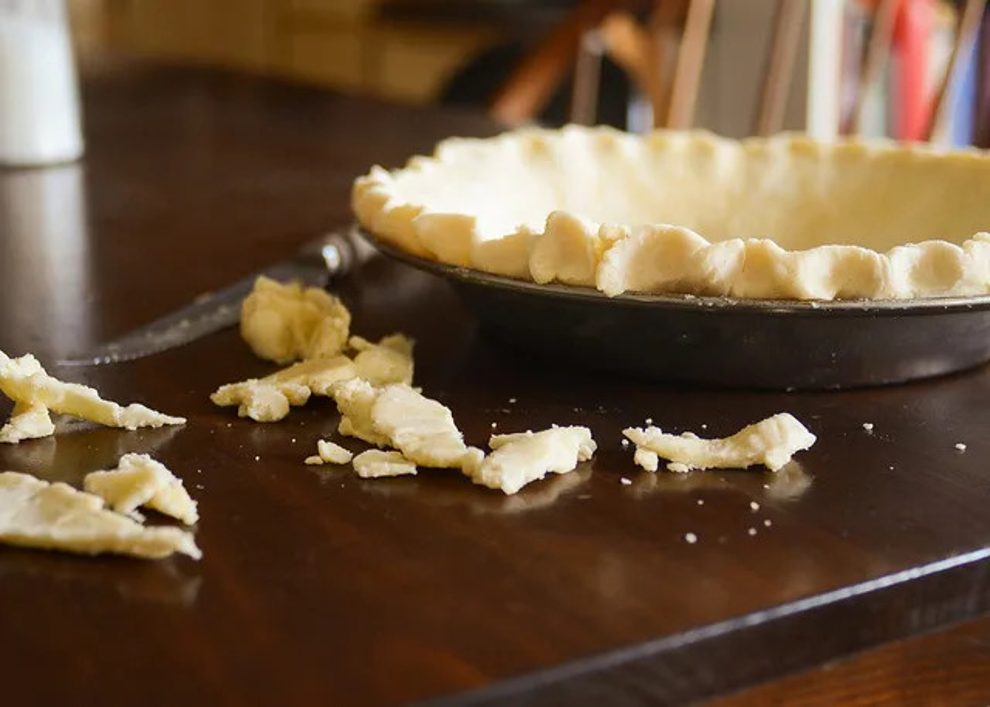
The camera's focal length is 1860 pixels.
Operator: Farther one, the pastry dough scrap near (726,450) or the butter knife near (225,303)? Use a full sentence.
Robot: For the pastry dough scrap near (726,450) versus the butter knife near (225,303), the deeper object is the butter knife.
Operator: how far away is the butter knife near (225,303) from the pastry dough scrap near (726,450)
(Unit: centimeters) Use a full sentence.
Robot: Going straight from the pastry dough scrap near (726,450) to the butter knife near (225,303) covers 18.5cm.
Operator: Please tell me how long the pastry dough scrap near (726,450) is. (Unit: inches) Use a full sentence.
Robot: End to end, the pastry dough scrap near (726,450) spans about 1.8in.
